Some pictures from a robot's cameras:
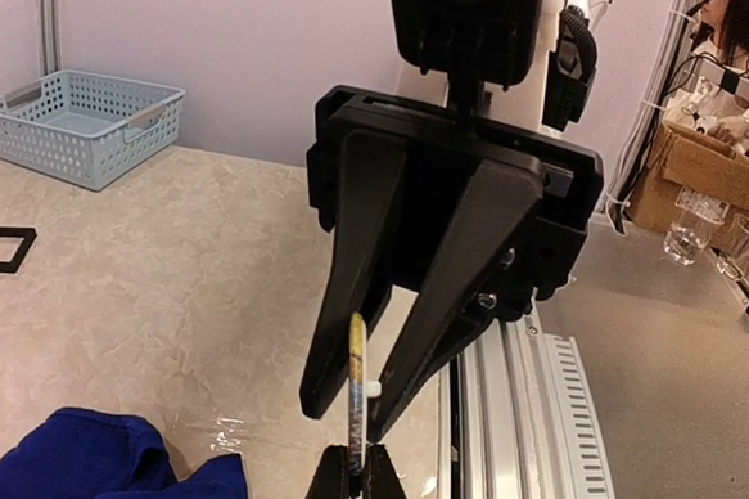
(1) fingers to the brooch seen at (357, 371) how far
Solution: I estimate 1.0 in.
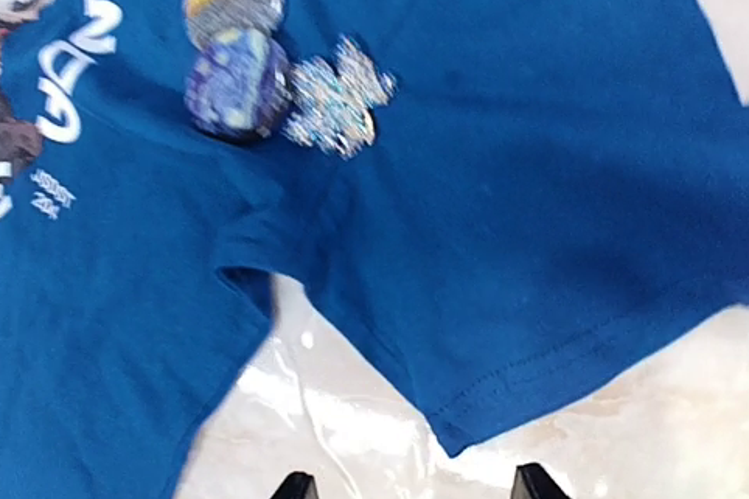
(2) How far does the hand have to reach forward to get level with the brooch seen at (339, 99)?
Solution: Looks like 4.9 in.
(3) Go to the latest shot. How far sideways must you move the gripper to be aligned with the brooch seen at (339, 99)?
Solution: Something like 0.9 in left.
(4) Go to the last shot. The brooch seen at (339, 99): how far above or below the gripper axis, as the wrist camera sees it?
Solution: 1.8 in up in the wrist view.
